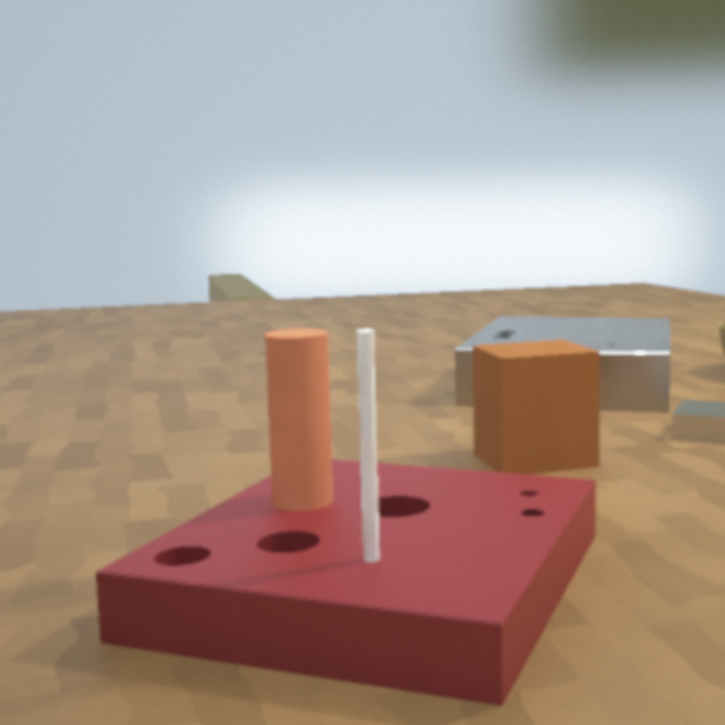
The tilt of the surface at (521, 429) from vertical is 0°.
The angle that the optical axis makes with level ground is 10°.
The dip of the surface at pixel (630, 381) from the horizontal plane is 90°.
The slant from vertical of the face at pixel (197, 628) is 0°.
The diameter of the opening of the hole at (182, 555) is 1.4 cm.
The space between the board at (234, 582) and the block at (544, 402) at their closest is 5.6 cm.
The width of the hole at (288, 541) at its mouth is 1.7 cm.
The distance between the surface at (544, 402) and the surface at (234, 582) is 17.8 cm.
